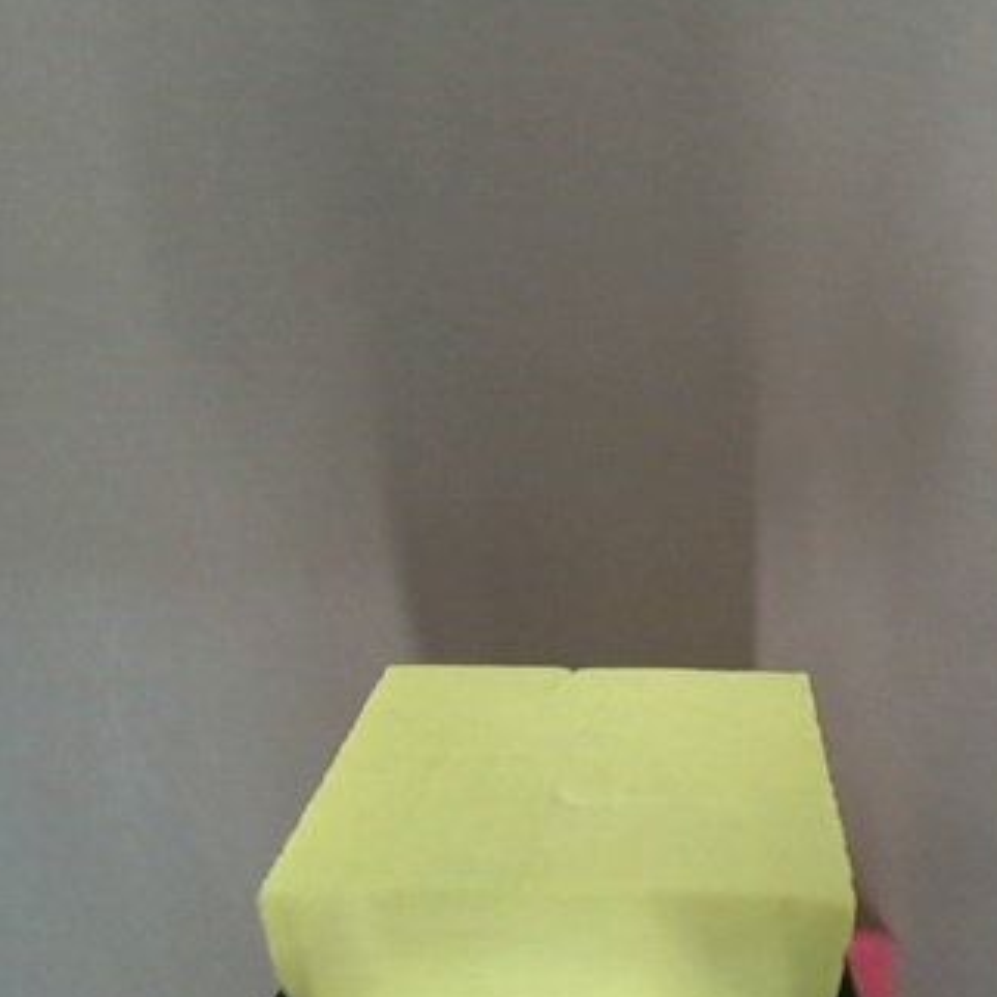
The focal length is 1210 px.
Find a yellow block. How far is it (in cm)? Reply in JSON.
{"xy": [557, 896], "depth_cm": 12.2}
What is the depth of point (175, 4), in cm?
22.3
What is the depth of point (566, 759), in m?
0.147
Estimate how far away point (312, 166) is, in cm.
22.5
